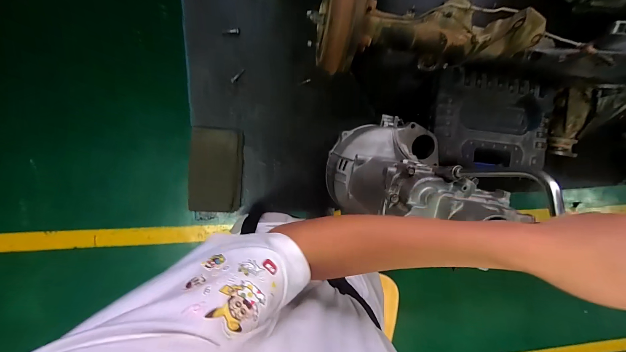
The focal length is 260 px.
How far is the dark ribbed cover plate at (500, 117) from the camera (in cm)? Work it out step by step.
Opposite edges: (433, 117), (549, 117)
Real span ≈ 32.5 cm
Span in the image = 549 - 433 = 116 px
Depth = focal length × real span / span in the image = 260 × 32.5 / 116 = 72.8 cm
